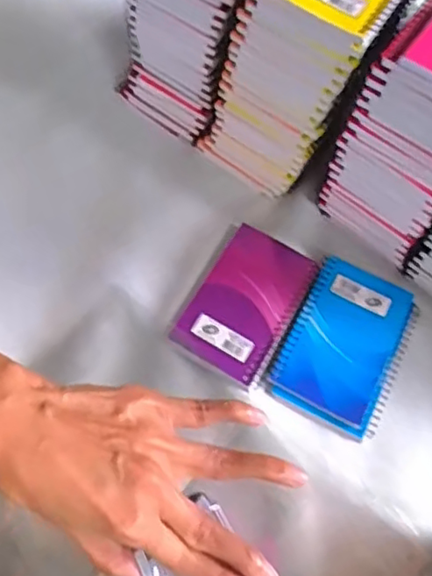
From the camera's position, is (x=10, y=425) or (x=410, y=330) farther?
(x=410, y=330)

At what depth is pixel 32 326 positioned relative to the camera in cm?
52.2

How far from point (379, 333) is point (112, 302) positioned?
232 millimetres

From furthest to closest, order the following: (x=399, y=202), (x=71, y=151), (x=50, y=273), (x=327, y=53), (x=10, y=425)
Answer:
1. (x=71, y=151)
2. (x=50, y=273)
3. (x=399, y=202)
4. (x=327, y=53)
5. (x=10, y=425)

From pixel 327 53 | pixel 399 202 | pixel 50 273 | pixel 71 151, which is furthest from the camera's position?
pixel 71 151

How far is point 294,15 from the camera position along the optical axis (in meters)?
0.41

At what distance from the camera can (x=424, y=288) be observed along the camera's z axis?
55.7 cm

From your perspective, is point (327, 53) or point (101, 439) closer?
point (101, 439)

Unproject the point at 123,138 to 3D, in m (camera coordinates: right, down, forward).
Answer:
(-0.094, -0.151, 0.616)

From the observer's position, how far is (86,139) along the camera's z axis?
61.9 centimetres

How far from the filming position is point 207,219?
0.58m

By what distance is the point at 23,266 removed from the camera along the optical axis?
557mm

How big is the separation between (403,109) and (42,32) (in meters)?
0.43

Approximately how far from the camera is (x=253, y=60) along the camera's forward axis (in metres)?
0.47

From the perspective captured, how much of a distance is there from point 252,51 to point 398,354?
0.917 ft

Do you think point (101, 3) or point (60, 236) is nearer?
point (60, 236)

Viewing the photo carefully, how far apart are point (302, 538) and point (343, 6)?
1.252ft

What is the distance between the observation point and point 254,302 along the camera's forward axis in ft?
1.77

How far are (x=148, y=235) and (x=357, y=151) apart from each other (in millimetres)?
203

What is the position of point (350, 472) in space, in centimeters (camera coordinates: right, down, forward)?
(10.5, 14.5, 50.0)

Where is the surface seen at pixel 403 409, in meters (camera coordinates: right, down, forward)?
(0.155, 0.100, 0.524)

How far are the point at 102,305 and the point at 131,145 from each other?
180mm

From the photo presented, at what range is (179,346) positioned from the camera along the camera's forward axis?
0.52 m
